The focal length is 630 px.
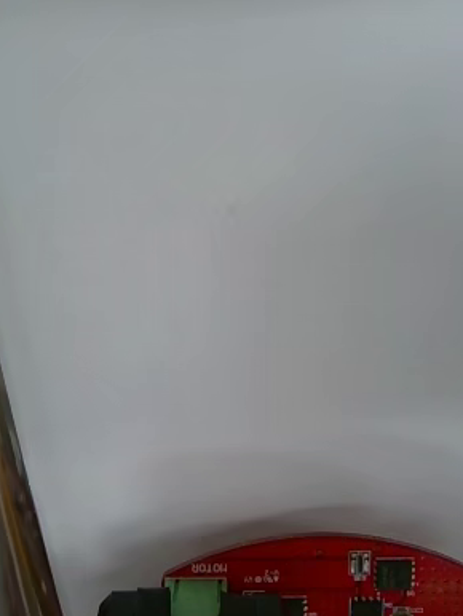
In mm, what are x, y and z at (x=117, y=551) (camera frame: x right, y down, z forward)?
(-22, 46, 117)

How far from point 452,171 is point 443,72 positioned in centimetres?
1.6

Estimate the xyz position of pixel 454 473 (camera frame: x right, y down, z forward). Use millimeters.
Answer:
(42, 31, 119)

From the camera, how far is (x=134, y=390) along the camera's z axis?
11.1 cm

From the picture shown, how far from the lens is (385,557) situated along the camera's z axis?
117 millimetres

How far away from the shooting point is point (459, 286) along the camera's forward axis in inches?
4.40

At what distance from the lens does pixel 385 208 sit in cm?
10.8

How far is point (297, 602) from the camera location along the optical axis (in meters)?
0.12

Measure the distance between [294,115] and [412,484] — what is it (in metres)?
0.07

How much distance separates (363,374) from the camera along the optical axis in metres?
0.11

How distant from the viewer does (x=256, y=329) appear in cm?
11.0

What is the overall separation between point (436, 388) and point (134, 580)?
0.221 ft

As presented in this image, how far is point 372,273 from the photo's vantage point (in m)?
0.11

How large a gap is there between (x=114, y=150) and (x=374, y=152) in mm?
43

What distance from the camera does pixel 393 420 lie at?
0.12m

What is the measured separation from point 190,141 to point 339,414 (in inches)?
2.16

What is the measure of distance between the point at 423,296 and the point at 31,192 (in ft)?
0.23

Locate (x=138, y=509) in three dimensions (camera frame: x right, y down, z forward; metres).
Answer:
(-0.017, 0.038, 0.116)
